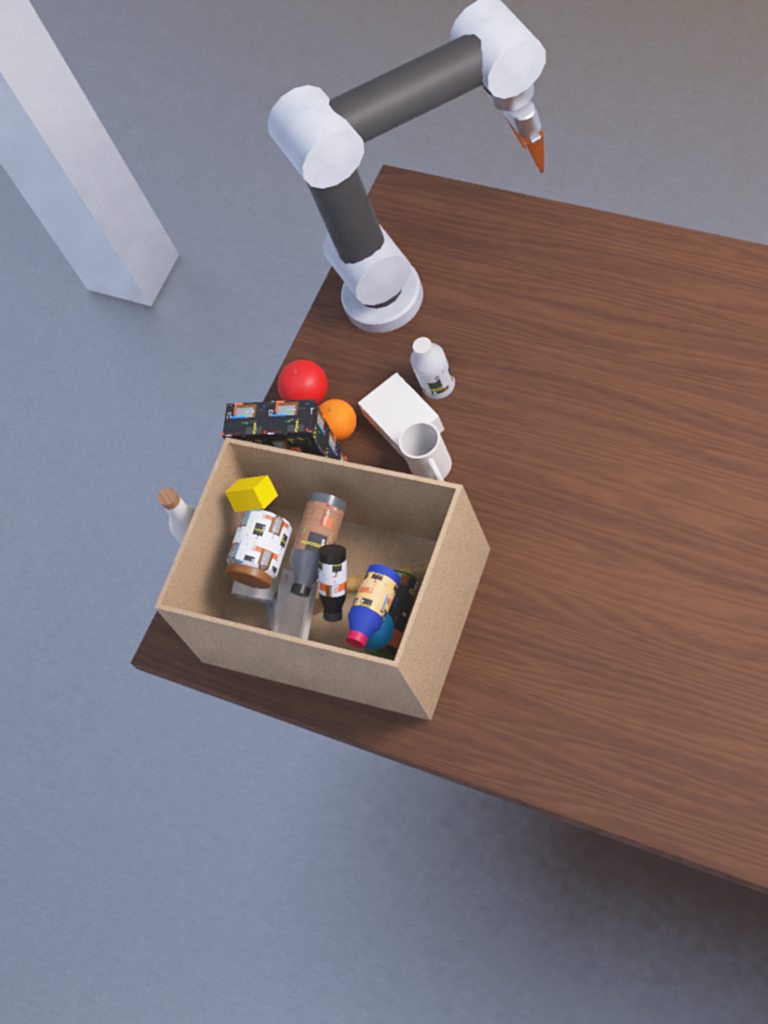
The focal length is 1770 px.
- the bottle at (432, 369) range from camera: 2.90m
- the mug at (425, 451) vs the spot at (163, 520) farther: the spot at (163, 520)
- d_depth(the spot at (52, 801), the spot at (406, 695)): 1.11m
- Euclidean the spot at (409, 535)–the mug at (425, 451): 0.15m
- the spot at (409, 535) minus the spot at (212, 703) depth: -0.90m
